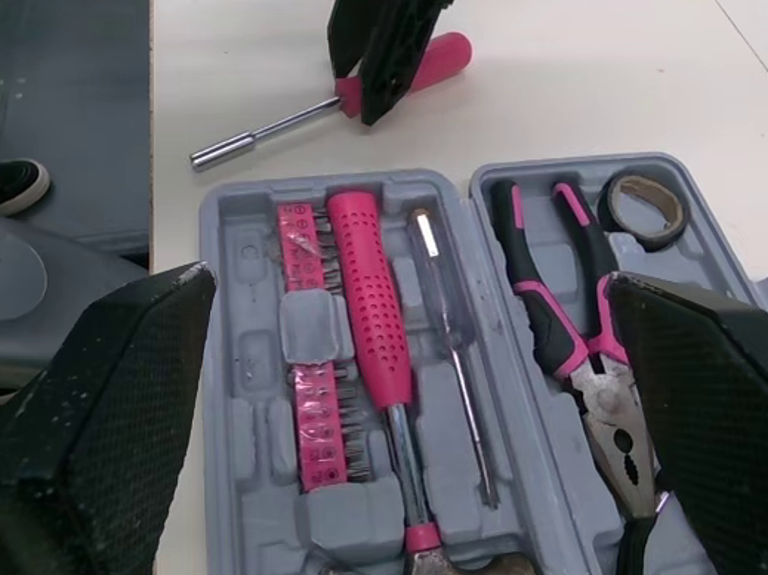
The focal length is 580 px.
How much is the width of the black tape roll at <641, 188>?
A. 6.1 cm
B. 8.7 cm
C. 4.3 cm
C.
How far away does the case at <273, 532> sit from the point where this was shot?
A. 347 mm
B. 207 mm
B.
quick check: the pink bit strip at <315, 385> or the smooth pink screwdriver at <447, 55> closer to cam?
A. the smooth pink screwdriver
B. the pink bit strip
B.
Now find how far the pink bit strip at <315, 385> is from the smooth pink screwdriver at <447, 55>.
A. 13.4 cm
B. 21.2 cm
B.
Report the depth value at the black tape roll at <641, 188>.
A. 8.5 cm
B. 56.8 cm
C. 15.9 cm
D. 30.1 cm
D.
